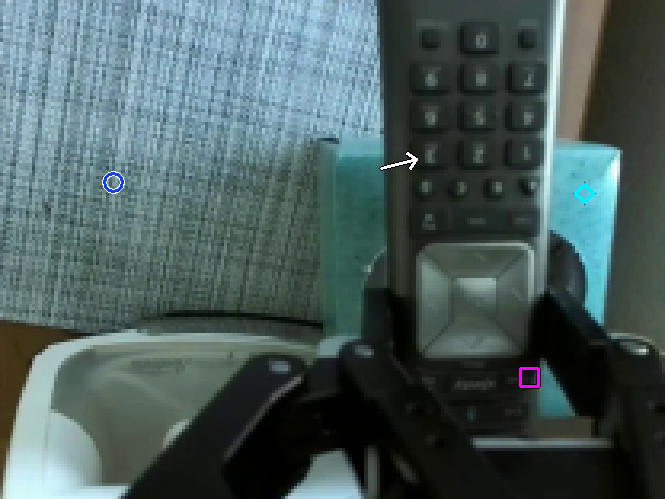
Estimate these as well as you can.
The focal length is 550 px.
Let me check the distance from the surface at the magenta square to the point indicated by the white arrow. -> 7 centimeters
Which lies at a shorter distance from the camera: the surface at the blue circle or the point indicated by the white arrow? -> The point indicated by the white arrow
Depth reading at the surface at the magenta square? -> 15 centimeters
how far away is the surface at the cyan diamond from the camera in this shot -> 22 centimeters
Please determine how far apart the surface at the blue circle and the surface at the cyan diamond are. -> 25 centimeters
